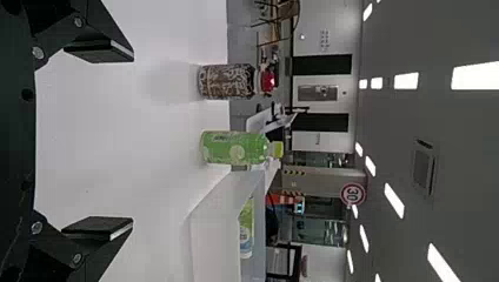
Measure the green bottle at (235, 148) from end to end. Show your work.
Real span ≈ 14.9 cm
Endpoints: (203, 148), (283, 148)
Span in pixels = 283 - 203 = 80 px
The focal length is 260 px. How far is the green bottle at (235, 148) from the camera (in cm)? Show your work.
Depth = focal length · real span / span in pixels = 260 · 14.9 / 80 = 48.4 cm
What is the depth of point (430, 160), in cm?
367.6
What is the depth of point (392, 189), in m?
5.177
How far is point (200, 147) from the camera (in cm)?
47.7
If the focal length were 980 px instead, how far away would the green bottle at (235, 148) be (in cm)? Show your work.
Depth = focal length · real span / span in pixels = 980 · 14.9 / 80 = 182.5 cm
